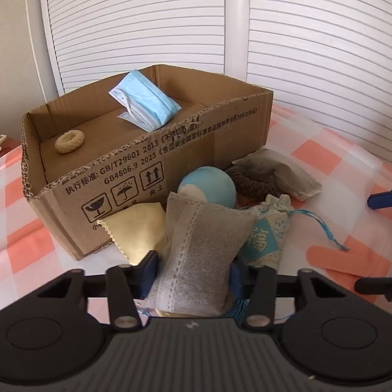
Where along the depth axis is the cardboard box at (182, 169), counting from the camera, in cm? about 19.0cm
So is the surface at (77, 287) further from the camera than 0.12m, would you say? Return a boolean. false
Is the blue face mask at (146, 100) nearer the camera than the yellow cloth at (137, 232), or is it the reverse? the yellow cloth
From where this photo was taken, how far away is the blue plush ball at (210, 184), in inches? about 6.6in
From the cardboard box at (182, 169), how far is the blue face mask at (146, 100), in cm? about 13.7cm
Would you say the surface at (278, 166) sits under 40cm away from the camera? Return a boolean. true
